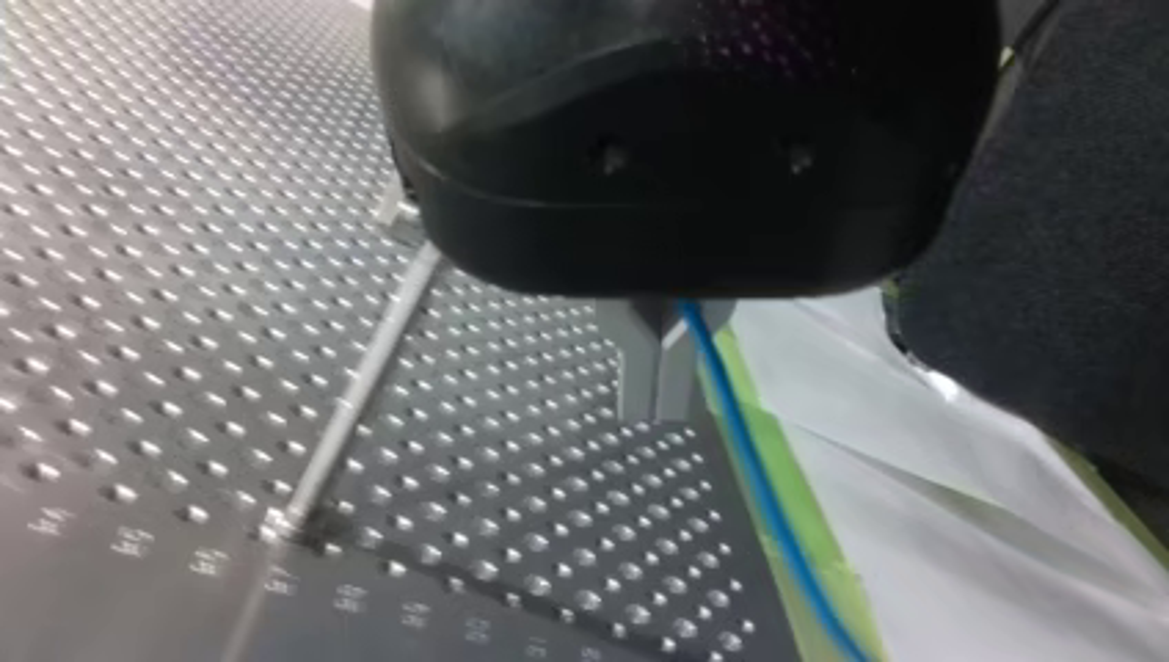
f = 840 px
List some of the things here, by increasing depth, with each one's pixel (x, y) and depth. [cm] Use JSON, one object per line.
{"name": "thin metal rod", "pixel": [398, 315], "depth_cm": 22.1}
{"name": "green tape", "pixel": [811, 528], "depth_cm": 40.6}
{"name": "white paper sheet", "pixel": [969, 536], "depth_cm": 49.6}
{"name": "green tape", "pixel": [1087, 473], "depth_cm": 73.9}
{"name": "dark gray fabric", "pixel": [1043, 291], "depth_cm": 75.8}

